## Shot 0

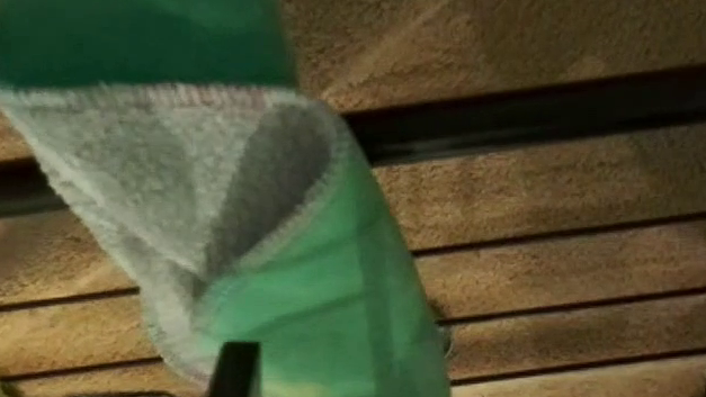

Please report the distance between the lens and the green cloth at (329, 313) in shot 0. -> roughly 18.6cm
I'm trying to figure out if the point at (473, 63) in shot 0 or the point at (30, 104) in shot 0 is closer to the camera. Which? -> the point at (30, 104) in shot 0
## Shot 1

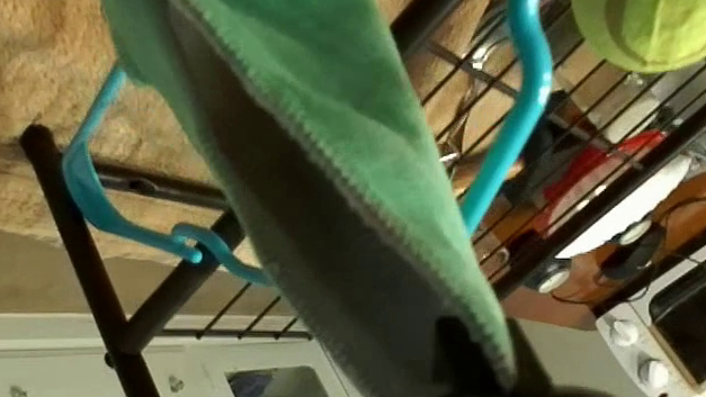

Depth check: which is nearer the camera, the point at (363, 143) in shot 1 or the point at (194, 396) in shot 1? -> the point at (363, 143) in shot 1
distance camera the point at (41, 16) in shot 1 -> roughly 39.3cm
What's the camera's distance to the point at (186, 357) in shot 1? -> roughly 231.1cm
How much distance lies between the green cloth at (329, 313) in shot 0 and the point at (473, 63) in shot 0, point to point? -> roughly 19.2cm
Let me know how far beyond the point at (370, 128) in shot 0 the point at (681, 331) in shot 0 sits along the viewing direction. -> roughly 26.4cm
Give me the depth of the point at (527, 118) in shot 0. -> roughly 20.1cm
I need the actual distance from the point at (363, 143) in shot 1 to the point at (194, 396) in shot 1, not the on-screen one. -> roughly 217.2cm
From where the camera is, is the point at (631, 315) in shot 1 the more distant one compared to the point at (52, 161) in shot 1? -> yes
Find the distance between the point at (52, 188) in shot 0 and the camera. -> roughly 19.9cm
